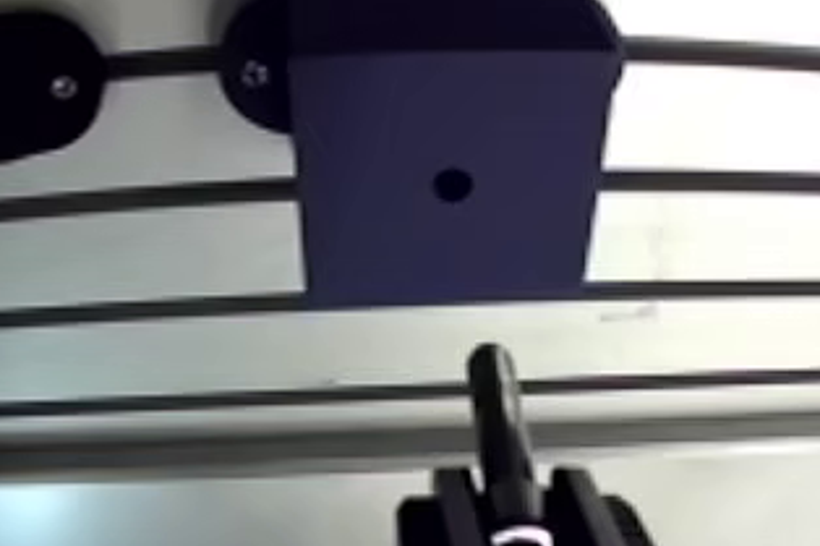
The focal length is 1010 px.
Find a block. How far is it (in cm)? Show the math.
Pixel: (447, 152)
Edge pixels: (288, 124), (609, 112)
Size in pixels = √((609 − 288)² + (124 − 112)²) = 321 px
Actual size ≈ 7.4 cm
Distance from the camera = focal length × actual size ÷ size in pixels = 1010 × 7.4 ÷ 321 = 23.3 cm
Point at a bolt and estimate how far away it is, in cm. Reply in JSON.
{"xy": [494, 416], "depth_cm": 18.4}
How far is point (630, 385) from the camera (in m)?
0.40
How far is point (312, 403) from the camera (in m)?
0.40
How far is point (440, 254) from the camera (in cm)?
25.1
